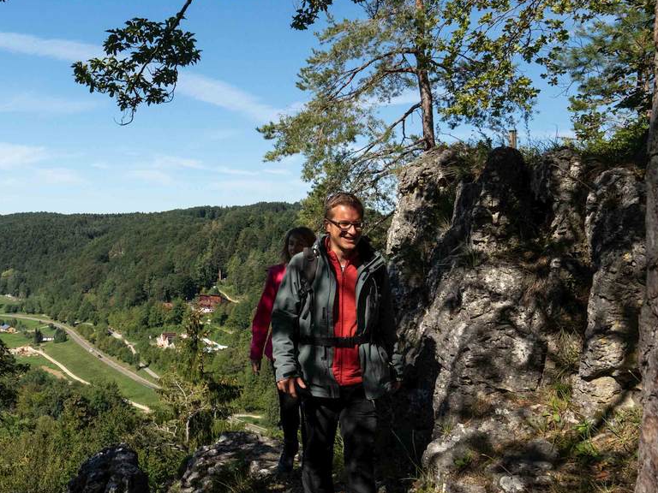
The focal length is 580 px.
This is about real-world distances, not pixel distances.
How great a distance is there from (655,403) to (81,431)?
2467 inches

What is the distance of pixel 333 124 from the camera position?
49.2 ft

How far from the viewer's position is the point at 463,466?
4997 millimetres

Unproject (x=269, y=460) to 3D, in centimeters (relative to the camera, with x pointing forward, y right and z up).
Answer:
(670, -78, -245)

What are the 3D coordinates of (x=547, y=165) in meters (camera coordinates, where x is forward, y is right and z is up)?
(7.04, 2.17, 0.89)

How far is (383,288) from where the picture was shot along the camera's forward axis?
4023 millimetres

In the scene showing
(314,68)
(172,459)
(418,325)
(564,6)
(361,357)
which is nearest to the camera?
(361,357)

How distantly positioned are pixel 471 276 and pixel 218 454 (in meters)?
3.58

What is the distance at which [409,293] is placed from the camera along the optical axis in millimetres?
7874

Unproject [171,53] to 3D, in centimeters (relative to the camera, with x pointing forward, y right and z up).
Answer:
(631, -185, 222)

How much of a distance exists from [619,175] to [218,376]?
26179mm

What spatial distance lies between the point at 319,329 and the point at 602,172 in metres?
3.98

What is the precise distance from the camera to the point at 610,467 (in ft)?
16.0

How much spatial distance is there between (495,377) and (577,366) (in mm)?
693

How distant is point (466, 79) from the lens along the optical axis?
9203 millimetres

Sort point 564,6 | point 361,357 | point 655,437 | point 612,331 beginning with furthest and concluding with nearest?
1. point 564,6
2. point 612,331
3. point 361,357
4. point 655,437

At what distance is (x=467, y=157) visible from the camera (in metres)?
9.04

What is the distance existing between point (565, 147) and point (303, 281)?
15.0 feet

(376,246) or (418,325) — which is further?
(376,246)

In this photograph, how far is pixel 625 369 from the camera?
5484mm

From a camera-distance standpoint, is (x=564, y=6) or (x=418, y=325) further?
(x=564, y=6)

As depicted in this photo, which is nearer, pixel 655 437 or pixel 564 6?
pixel 655 437

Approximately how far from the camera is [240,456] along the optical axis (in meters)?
6.76
